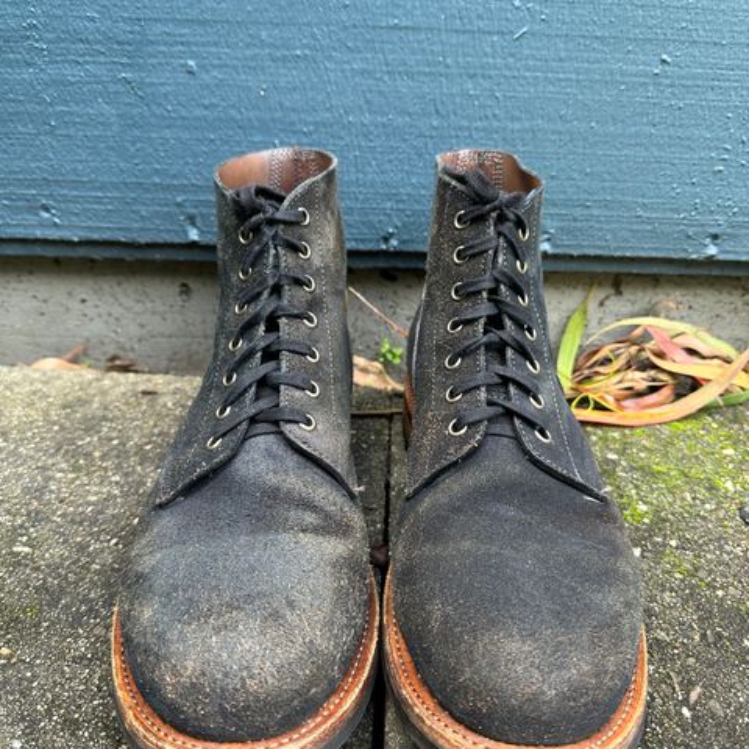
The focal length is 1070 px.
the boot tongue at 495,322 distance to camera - 52.8cm
